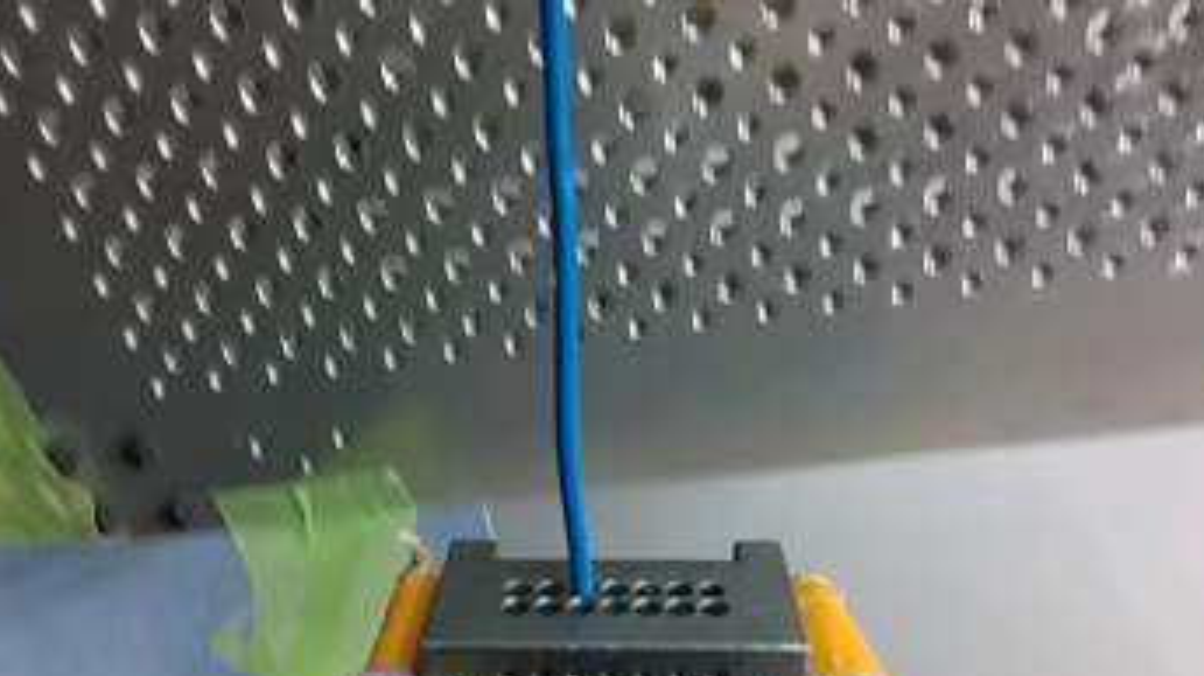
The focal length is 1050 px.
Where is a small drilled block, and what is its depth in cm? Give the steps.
Location: (684, 642)
Opposite edges: (428, 630), (799, 630)
Span in pixels = 799 - 428 = 371 px
Real span ~ 4.0 cm
Depth = focal length * real span / span in pixels = 1050 * 4.0 / 371 = 11.3 cm
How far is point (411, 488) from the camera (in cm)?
37.7
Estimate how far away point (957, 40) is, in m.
0.271
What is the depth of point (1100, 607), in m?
0.570
